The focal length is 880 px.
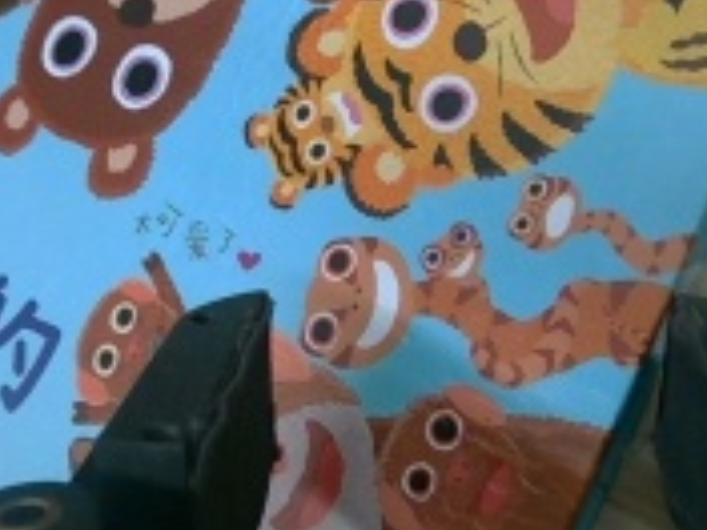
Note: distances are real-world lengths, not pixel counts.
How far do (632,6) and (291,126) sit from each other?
4.6 centimetres

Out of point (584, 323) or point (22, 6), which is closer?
point (584, 323)

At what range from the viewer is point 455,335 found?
0.10 meters

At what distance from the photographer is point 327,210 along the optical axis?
0.363 feet

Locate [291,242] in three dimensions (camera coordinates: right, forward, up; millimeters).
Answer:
(-8, 112, 3)

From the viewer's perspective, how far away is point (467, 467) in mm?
94

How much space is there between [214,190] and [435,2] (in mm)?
39

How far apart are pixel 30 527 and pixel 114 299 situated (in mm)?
65

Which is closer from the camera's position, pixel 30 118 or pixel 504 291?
pixel 504 291

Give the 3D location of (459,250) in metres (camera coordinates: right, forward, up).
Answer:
(0.012, 0.100, 0.002)

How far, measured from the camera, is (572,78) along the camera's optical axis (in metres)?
0.10

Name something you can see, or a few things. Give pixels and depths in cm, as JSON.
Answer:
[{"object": "book", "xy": [42, 82], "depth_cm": 15.3}]

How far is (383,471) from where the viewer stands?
97 millimetres

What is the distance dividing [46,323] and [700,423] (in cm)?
9.3

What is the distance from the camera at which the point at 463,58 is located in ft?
0.35

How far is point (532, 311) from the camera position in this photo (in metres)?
0.10

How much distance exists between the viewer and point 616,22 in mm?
100

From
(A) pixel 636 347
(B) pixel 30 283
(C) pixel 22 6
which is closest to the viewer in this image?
(A) pixel 636 347
